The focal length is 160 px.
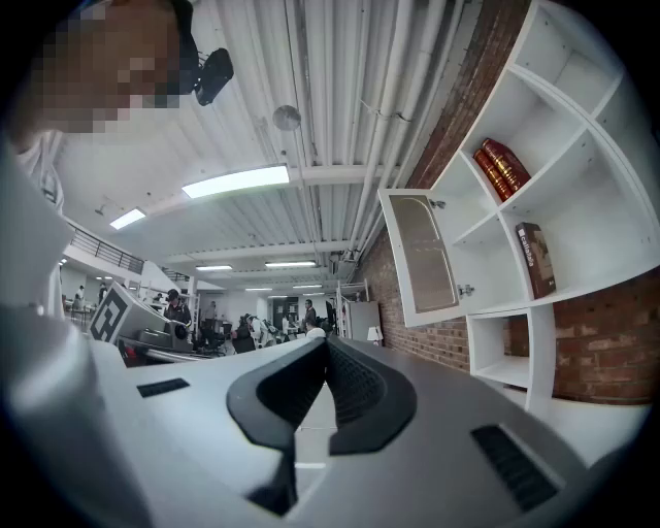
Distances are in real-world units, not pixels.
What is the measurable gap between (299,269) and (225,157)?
3228 mm

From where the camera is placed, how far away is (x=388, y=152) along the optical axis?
1270 mm

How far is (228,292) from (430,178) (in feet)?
18.946

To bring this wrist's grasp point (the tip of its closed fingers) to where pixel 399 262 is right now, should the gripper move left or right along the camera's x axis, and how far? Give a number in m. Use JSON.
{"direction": "right", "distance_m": 0.291}

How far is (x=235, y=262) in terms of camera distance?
3764 millimetres

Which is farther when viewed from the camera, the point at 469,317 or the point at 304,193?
the point at 304,193

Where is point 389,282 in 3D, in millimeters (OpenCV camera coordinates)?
(866, 268, 2179)

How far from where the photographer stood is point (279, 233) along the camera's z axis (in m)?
3.024

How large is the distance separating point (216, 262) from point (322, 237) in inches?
119.25

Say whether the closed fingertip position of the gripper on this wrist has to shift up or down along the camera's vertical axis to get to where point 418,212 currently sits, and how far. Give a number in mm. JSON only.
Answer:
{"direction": "up", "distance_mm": 297}

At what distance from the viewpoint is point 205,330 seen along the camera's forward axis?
3.833 m

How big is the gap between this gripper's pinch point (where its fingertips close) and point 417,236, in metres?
0.680

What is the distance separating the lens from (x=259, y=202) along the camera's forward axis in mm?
2127

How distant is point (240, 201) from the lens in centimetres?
203.9

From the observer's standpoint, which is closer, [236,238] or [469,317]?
[469,317]

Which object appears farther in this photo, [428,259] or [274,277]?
[274,277]

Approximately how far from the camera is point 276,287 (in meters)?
4.519

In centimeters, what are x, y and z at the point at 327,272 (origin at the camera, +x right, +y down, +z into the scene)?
(-7.0, 26.3, 449.0)

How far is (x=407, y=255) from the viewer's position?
0.609 metres

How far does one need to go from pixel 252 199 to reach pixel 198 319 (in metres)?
4.836

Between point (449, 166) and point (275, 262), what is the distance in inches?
139.98

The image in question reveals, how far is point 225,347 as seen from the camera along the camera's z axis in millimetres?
4107

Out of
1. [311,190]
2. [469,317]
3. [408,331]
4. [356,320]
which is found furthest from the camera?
[356,320]

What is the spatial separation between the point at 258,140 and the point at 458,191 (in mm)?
1715

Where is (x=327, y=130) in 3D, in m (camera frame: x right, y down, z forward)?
(-0.023, -1.266, 1.214)

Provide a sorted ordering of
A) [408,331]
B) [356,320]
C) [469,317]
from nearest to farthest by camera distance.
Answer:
1. [469,317]
2. [408,331]
3. [356,320]

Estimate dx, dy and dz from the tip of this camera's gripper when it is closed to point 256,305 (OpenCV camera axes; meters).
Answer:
(-2.313, 1.275, 4.458)
